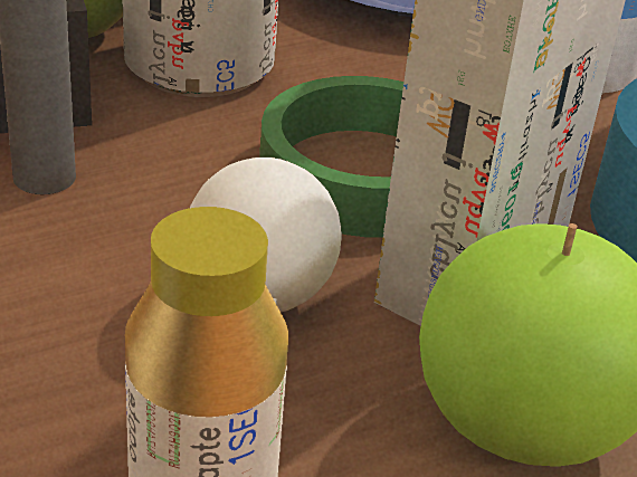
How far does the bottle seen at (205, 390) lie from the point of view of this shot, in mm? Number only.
304
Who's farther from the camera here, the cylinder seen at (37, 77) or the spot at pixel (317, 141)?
spot at pixel (317, 141)
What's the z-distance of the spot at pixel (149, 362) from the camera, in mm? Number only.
307
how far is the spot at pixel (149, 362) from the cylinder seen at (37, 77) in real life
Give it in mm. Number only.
192
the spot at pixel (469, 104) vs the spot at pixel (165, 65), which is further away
spot at pixel (165, 65)
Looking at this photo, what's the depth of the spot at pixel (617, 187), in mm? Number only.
481
